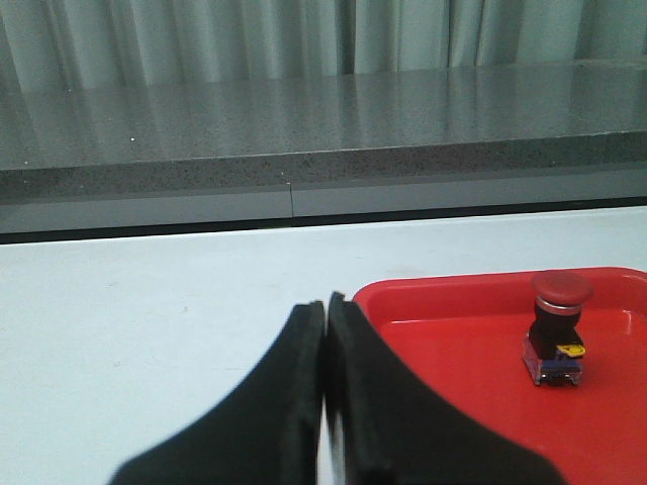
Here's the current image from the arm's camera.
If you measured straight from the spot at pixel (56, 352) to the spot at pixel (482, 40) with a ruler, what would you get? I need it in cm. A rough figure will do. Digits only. 98
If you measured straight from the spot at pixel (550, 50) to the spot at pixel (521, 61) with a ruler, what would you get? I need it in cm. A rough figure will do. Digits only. 6
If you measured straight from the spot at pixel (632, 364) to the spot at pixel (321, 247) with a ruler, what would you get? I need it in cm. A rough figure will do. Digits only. 31
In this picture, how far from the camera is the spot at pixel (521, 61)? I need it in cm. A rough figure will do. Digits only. 109
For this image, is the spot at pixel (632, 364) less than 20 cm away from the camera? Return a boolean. False
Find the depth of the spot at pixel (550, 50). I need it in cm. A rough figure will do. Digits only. 107
